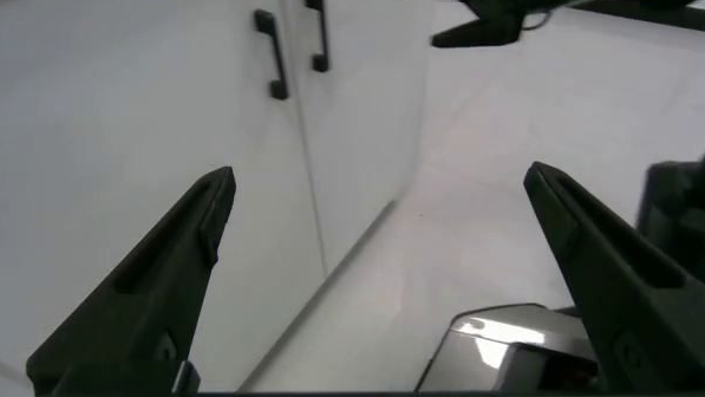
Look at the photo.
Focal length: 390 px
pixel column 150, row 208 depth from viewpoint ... 38.9 centimeters
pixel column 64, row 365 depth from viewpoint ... 6.6 centimeters
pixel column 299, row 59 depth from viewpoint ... 49.7 centimeters
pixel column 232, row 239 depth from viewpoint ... 50.9 centimeters
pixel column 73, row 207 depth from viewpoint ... 32.5 centimeters
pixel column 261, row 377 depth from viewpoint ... 79.7 centimeters
